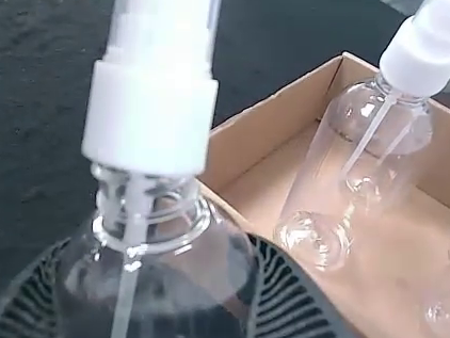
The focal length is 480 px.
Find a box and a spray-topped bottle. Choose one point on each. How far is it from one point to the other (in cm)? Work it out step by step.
Box: pixel (257, 148), depth ≈ 26.7 cm
Spray-topped bottle: pixel (364, 160), depth ≈ 18.2 cm
Gap in the image plane ≈ 2.8 cm
Depth gap = 26.7 − 18.2 = 8.5 cm
Straight-line distance = √(gap in the image plane² + depth gap²) = √(2.8² + 8.5²) = 8.9 cm
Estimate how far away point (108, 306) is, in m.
0.095
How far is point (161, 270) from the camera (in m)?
0.094
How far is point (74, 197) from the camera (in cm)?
24.2
